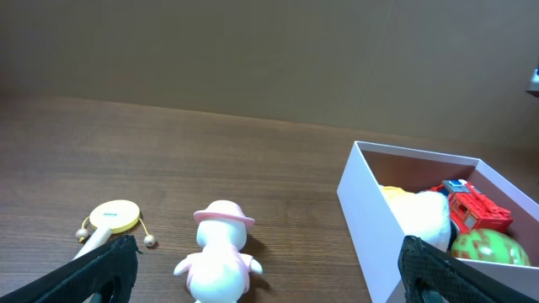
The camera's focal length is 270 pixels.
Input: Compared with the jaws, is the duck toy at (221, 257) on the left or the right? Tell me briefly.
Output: Left, no doubt.
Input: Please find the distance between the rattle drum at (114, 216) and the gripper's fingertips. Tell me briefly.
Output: 10.9 inches in a straight line.
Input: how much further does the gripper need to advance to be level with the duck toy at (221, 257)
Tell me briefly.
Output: About 4.2 inches, forward only.
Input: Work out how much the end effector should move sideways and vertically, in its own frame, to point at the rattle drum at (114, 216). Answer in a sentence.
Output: Move the gripper 6.9 inches to the left and 5.0 inches down.
